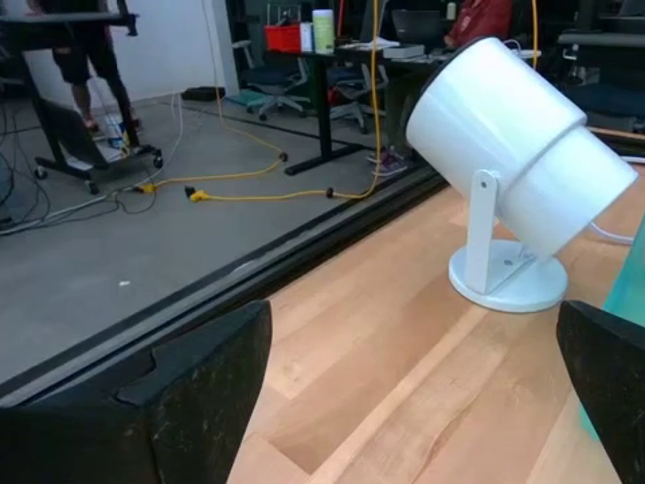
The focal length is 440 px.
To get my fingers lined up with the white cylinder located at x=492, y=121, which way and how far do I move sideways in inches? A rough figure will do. Looks like 3 inches right.
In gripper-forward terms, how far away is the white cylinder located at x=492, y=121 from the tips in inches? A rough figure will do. 9 inches forward.
